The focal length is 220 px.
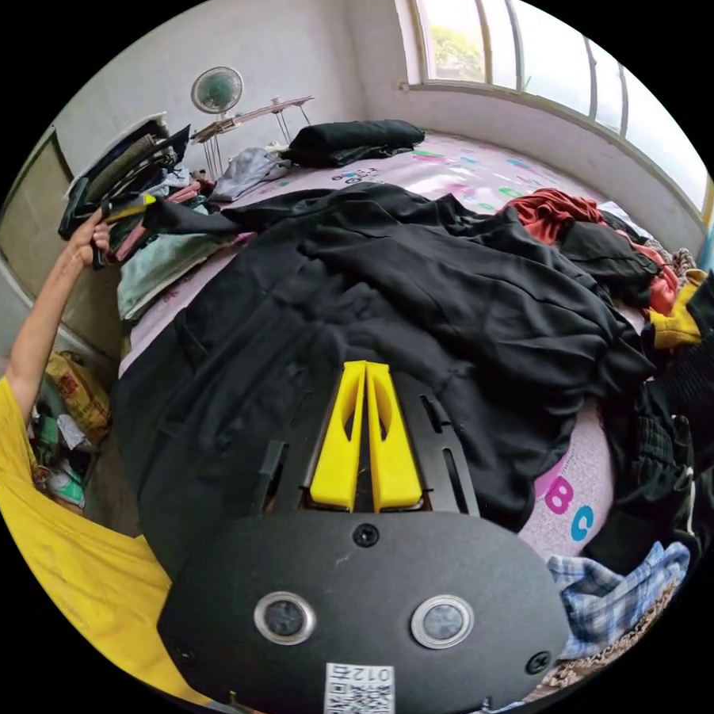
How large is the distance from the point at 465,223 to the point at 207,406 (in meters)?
0.56

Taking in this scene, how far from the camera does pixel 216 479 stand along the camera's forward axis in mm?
211

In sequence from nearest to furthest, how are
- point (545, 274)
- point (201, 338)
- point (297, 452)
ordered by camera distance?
point (297, 452)
point (545, 274)
point (201, 338)

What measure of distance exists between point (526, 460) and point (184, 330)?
0.52 metres

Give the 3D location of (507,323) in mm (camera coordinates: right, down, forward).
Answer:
(188, -42, 241)

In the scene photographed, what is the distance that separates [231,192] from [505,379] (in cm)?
116.4

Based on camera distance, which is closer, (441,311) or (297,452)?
(297,452)

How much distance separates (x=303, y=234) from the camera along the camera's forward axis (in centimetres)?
39.2

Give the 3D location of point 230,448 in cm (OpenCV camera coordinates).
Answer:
(-15.2, 10.8, 22.9)

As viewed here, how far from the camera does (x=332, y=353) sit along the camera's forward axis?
0.886 ft

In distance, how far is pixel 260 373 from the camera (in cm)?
27.4

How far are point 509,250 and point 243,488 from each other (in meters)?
0.51

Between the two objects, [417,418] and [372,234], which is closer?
[417,418]

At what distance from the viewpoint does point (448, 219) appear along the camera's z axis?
15.91 inches

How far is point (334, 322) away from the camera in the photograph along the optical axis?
0.29 m

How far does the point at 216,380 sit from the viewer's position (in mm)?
276

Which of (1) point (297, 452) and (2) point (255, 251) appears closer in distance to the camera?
(1) point (297, 452)

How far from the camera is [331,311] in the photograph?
0.30 metres

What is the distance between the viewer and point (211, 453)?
0.742 ft

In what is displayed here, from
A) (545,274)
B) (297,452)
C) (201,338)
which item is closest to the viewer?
(297,452)

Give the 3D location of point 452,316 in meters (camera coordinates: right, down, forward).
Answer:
(0.123, -0.052, 0.270)

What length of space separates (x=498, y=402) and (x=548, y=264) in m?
0.25

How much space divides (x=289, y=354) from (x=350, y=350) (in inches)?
3.14
